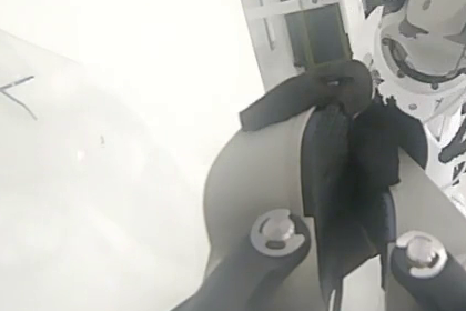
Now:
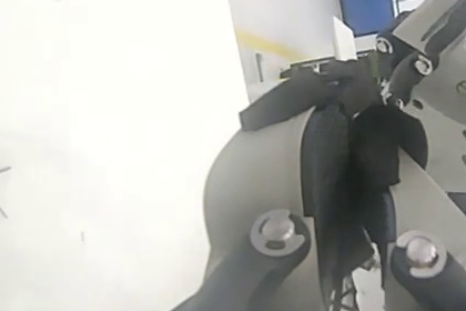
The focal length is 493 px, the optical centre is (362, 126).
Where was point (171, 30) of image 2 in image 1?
out of view
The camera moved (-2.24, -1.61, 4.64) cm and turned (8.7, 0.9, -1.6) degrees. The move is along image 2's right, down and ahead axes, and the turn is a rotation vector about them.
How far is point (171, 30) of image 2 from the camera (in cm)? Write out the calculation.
Match in image 1: out of view, so can't triangulate
Depth by eye ~ 63.5 cm
